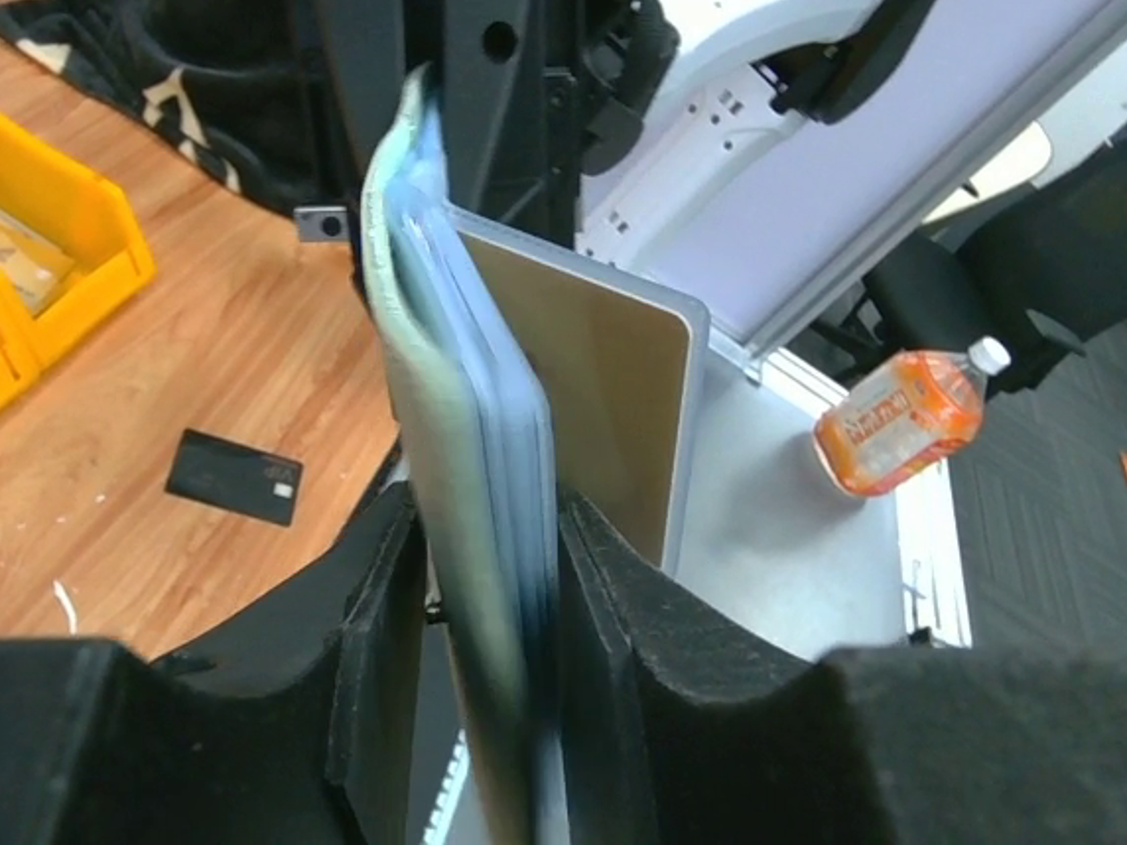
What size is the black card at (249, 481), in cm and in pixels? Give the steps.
True size ≈ 8.5 cm
Edge pixels: (174, 459), (296, 495)
Size in the image = √((296 - 174)² + (495 - 459)²) = 127 px
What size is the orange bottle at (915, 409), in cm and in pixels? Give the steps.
True size ≈ 20.3 cm
Edge pixels: (824, 464), (1008, 354)
Size in the image = √((1008 - 824)² + (464 - 354)²) = 214 px
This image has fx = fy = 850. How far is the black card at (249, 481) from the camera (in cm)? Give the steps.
Distance = focal length × true size / size in the image = 850 × 8.5 / 127 = 56.9 cm
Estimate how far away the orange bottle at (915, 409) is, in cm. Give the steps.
Distance = focal length × true size / size in the image = 850 × 20.3 / 214 = 80.6 cm
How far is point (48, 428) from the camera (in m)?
0.533
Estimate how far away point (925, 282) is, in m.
2.402
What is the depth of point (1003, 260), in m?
2.456
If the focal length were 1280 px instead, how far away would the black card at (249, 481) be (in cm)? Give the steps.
Distance = focal length × true size / size in the image = 1280 × 8.5 / 127 = 85.7 cm
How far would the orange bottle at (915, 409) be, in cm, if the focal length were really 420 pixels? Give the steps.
Distance = focal length × true size / size in the image = 420 × 20.3 / 214 = 39.8 cm
